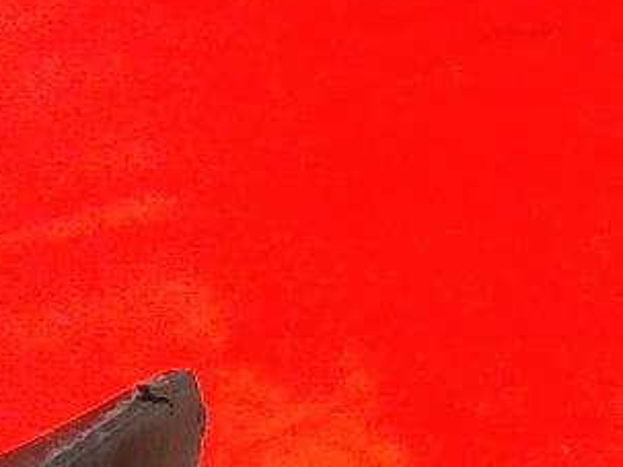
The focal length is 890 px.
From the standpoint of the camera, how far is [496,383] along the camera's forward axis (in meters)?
0.217

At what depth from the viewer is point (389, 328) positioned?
0.221m

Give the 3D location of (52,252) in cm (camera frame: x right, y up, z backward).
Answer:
(-6.6, -0.5, -24.4)

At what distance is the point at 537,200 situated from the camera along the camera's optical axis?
0.202 m

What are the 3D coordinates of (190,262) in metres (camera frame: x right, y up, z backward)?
(-0.030, -0.008, -0.233)

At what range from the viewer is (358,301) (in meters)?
0.222

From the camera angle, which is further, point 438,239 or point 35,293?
point 35,293

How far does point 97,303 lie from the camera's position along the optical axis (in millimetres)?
244

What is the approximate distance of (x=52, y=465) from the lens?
0.104m

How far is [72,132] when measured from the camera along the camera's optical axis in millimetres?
233

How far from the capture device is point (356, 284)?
221 millimetres

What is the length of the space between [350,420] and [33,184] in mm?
101

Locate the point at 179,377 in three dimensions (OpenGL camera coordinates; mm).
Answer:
(-20, -23, -142)

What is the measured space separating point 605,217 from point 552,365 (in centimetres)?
3.9

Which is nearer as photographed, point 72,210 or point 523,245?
point 523,245

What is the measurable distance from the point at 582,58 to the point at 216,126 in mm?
88

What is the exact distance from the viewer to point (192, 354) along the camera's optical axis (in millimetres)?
240

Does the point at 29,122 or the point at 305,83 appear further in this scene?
the point at 29,122

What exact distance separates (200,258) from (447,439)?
78mm

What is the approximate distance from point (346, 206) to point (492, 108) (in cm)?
4.3

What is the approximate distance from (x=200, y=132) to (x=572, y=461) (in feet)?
0.404
